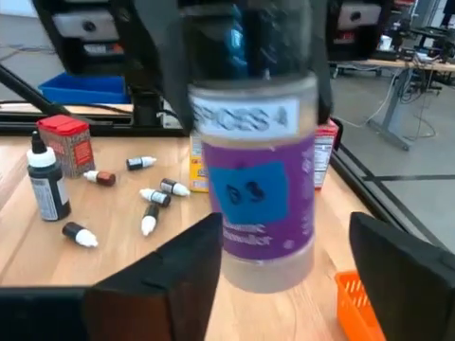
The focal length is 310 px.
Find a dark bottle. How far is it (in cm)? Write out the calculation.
Position in the image: (46, 178)
Edges: (33, 131), (58, 219)
Size in pixels = √((58 - 33)² + (219 - 131)²) = 91 px
Physical size ≈ 11.5 cm
Distance from the camera = focal length × physical size / size in pixels = 310 × 11.5 / 91 = 39.2 cm
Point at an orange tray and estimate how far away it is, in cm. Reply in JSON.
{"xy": [358, 321], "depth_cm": 27.3}
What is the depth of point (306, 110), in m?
0.10
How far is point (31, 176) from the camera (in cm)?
36.2
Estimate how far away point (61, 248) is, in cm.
36.3
